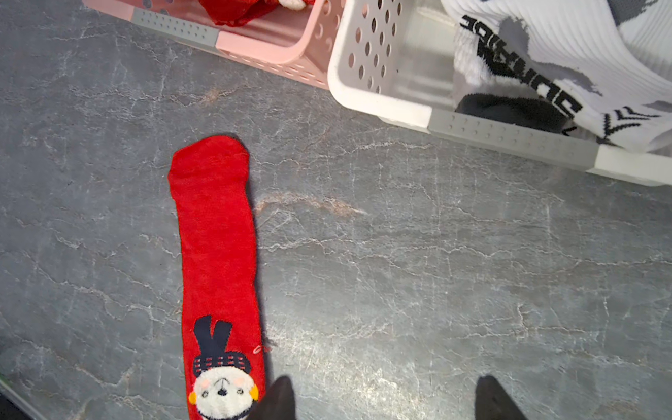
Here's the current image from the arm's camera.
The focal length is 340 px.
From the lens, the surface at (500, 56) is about 18.0 cm away.
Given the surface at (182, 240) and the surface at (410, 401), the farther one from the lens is the surface at (182, 240).
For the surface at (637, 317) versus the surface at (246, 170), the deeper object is the surface at (246, 170).
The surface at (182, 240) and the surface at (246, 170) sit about 8.7 cm from each other.
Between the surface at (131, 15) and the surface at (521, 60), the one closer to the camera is the surface at (521, 60).
